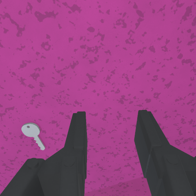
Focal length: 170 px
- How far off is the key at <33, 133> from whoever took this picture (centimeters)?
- 24.5 centimeters
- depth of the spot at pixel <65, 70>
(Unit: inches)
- 7.9 inches
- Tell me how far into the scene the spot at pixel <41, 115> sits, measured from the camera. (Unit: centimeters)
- 23.3 centimeters
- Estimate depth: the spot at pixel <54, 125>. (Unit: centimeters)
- 24.3 centimeters
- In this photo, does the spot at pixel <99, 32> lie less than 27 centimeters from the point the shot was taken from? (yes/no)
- yes
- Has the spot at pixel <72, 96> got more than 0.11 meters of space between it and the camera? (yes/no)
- yes
